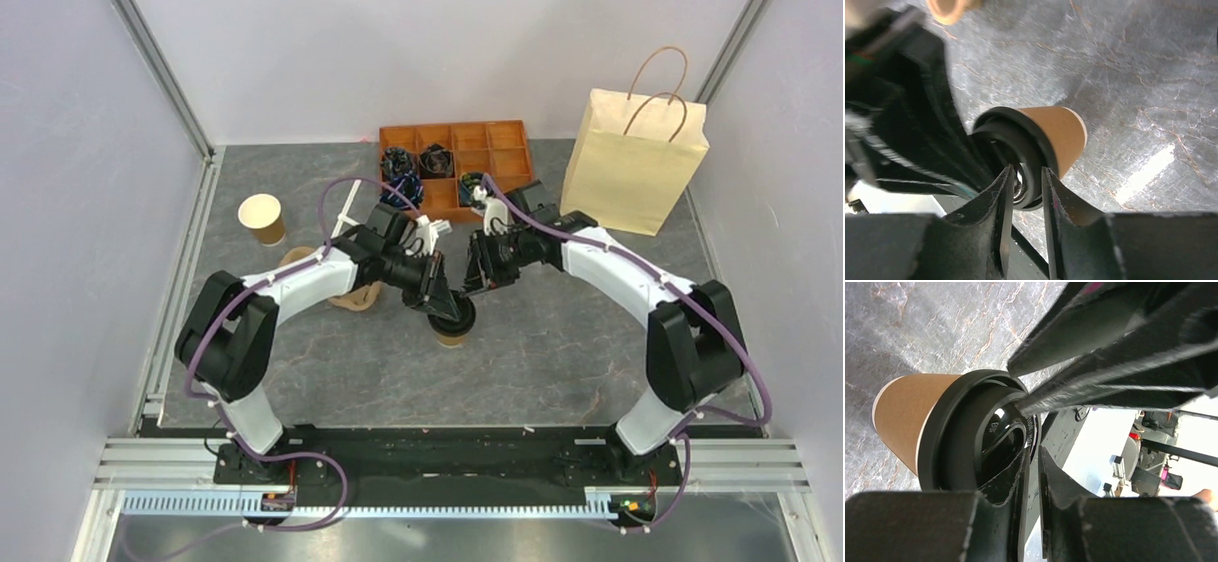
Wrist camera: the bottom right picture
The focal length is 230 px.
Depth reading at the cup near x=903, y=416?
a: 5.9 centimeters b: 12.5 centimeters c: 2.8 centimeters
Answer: b
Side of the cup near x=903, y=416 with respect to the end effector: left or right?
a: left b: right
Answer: a
